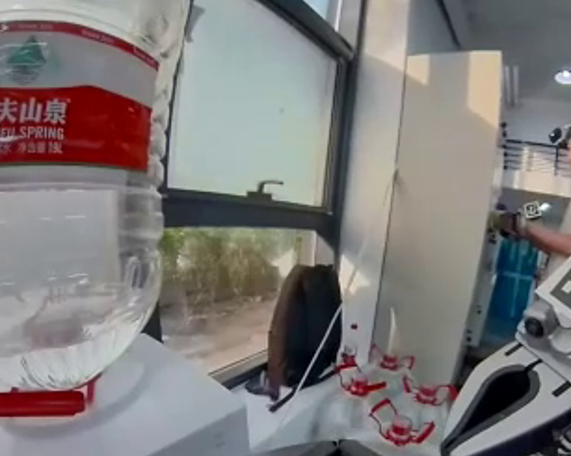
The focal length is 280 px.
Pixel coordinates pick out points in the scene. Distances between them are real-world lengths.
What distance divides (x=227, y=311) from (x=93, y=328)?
94.0 cm

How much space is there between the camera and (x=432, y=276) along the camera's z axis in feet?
3.471

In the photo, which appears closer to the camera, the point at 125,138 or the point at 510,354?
the point at 510,354

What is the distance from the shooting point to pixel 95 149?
197 mm

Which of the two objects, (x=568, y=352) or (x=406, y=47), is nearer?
(x=568, y=352)

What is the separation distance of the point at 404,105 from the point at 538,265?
7.619 feet

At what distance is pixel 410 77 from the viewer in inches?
46.63

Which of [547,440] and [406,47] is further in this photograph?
[406,47]

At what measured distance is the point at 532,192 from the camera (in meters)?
4.820

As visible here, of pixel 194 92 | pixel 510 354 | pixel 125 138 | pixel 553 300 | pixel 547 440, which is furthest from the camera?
pixel 194 92

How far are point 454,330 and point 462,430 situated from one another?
103.9 centimetres

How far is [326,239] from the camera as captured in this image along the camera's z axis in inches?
54.30

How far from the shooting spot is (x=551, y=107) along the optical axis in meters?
4.416

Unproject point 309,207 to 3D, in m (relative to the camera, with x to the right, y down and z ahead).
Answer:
(0.106, -0.094, 1.275)

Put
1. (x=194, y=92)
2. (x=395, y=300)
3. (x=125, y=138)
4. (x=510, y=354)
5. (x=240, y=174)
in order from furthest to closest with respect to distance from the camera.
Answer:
(x=395, y=300)
(x=240, y=174)
(x=194, y=92)
(x=125, y=138)
(x=510, y=354)

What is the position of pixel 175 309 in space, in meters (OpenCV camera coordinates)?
(-0.377, 0.261, 0.909)

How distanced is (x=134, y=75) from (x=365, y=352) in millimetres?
1243

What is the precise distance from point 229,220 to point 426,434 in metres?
0.903

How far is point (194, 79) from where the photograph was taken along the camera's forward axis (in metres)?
0.852

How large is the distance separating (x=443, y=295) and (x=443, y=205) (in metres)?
0.375

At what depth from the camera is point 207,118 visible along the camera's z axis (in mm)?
905

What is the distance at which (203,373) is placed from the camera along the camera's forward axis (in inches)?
13.09

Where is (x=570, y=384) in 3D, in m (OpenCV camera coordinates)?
(0.181, 0.091, 0.104)
